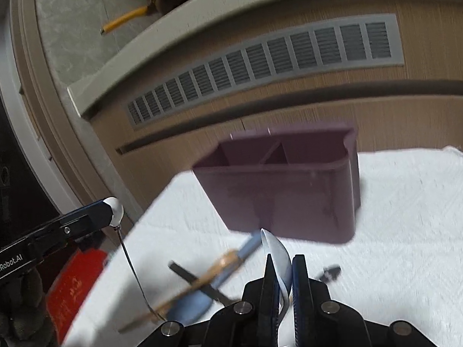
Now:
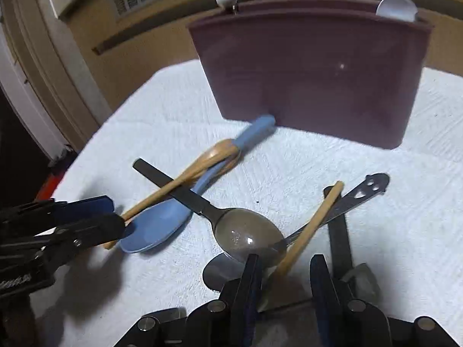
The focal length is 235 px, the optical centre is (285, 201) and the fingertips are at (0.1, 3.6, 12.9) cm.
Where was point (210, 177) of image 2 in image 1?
[223, 276]
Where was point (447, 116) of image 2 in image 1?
[401, 199]
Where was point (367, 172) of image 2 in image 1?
[325, 266]
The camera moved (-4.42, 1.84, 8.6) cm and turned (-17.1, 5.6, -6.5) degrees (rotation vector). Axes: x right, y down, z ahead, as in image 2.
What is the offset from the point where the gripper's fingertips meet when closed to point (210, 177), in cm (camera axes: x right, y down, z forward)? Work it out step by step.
Match in image 1: (223, 276)
Lens distortion: too large to triangulate
Estimated depth ≈ 16.9 cm
Right of the camera ≈ -5.6 cm
Down from the camera ≈ -1.8 cm
From the fingertips = (right, down, depth) - fingertips = (-5.6, -1.8, 16.9) - (0.1, 3.6, 12.9) = (-5.7, -5.4, 4.0) cm
Would the fingertips close on that exact spot? no
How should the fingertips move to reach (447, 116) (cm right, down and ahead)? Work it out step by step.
Match in image 1: (401, 199)
Lens distortion: too large to triangulate
Estimated depth ≈ 19.0 cm
Right of the camera ≈ 16.8 cm
Down from the camera ≈ -8.8 cm
From the fingertips = (right, down, depth) - fingertips = (16.8, -8.8, 19.0) - (0.1, 3.6, 12.9) = (16.7, -12.4, 6.1) cm
Would the fingertips close on that exact spot? no
